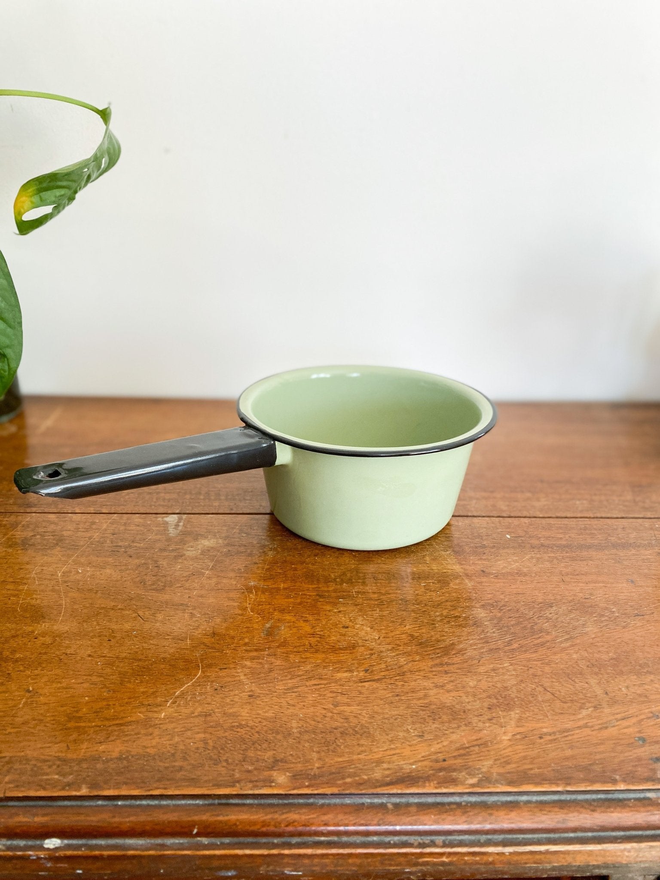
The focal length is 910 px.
[request] how far between the mint green enamel saucepan seen at (317, 454) and the black enamel rim seen at (373, 450)
(A) 4 centimeters
(B) 7 centimeters
(C) 13 centimeters
(D) 26 centimeters
[reply] A
[request] Verify: width of the black pan handle seen at (151, 465) > 5 centimeters?
(A) Yes
(B) No
[reply] B
[request] i need the depth for the green plant leaf seen at (65, 181)
(A) 7 centimeters
(B) 57 centimeters
(C) 14 centimeters
(D) 29 centimeters
[reply] B
[request] What is the longest measurement of the mint green enamel saucepan seen at (317, 454)?
(A) 137 centimeters
(B) 65 centimeters
(C) 31 centimeters
(D) 290 centimeters
[reply] C
[request] Distance of the black enamel rim seen at (373, 450) from the lens?
(A) 29 centimeters
(B) 54 centimeters
[reply] B
